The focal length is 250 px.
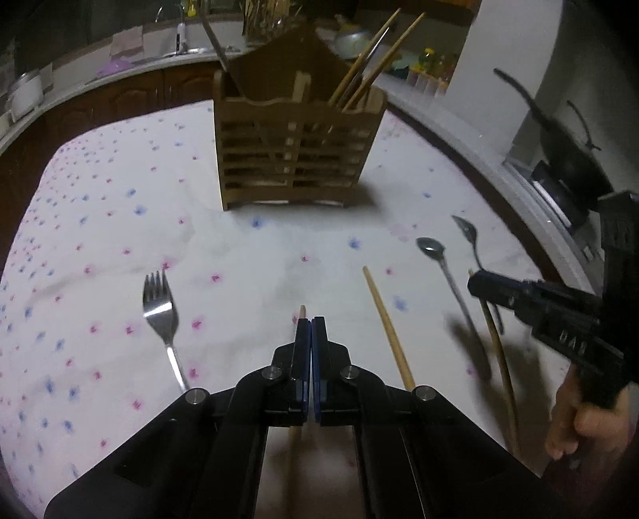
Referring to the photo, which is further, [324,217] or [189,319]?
[324,217]

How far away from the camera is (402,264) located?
0.773 feet

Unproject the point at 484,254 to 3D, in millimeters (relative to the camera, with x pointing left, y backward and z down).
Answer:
(-243, -275, -11)

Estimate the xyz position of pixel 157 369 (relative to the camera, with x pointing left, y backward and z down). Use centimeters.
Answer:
(10.5, -13.8, 7.5)

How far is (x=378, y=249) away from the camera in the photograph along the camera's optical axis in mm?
242

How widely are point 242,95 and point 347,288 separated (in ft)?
0.66

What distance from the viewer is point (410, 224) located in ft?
0.91

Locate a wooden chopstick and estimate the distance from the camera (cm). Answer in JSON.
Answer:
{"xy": [302, 310], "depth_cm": 18.8}

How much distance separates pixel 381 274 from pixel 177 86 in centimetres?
119.8

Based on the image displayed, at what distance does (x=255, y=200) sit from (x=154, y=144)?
0.23 metres

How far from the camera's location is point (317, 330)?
0.358 ft

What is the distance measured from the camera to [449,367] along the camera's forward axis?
17.6 cm

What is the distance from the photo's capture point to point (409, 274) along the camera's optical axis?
0.755 ft

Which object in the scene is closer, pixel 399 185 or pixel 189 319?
pixel 189 319

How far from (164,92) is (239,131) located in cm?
109.0

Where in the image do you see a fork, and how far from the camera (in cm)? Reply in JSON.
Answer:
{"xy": [161, 308], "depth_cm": 16.1}

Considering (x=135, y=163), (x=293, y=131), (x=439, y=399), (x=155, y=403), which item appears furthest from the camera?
(x=135, y=163)

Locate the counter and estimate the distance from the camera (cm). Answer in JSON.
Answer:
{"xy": [100, 208], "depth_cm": 20.8}

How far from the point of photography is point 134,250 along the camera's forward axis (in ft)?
0.62

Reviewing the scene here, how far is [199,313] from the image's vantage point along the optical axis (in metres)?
0.17

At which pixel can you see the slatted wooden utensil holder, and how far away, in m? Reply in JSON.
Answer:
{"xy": [297, 156], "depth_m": 0.211}
